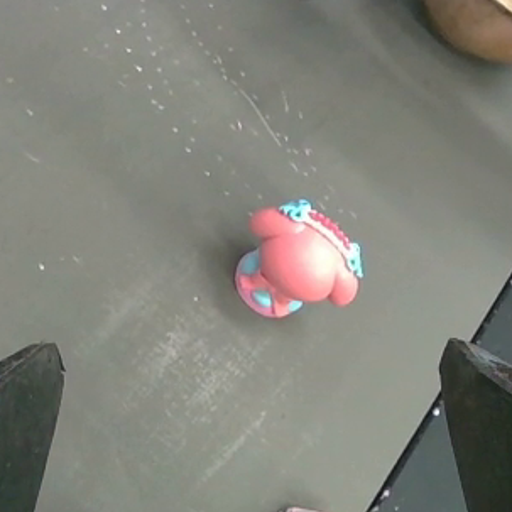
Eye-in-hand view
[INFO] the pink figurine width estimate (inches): 1.7
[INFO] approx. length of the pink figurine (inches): 2.4
